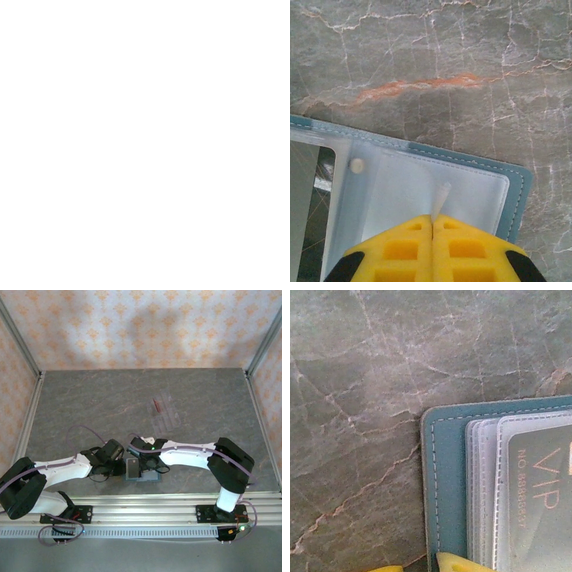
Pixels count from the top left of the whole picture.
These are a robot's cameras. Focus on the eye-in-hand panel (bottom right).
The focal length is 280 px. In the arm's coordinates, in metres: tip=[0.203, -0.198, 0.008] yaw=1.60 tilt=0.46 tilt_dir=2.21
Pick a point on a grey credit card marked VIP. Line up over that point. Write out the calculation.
Grey credit card marked VIP: at (567, 506)
Spot straight below the gripper: (415, 566)
Error right in the image ≈ 0.054 m
Error up in the image ≈ 0.017 m
Image right, in the arm's axes = (cos(yaw), sin(yaw)) = (cos(1.60), sin(1.60)) = (-0.029, 1.000)
Image up, in the arm's axes = (-sin(yaw), cos(yaw)) = (-1.000, -0.029)
Move = error right * image right + error up * image up = 0.054 * (-0.029, 1.000) + 0.017 * (-1.000, -0.029) = (-0.019, 0.054) m
New position = tip + move = (0.203, -0.198) + (-0.019, 0.054) = (0.184, -0.144) m
Length of the move = sqrt((-0.019)^2 + 0.054^2) = 0.057 m
Lined up already (within 0.02 m)? 0.057 >= 0.02, so no
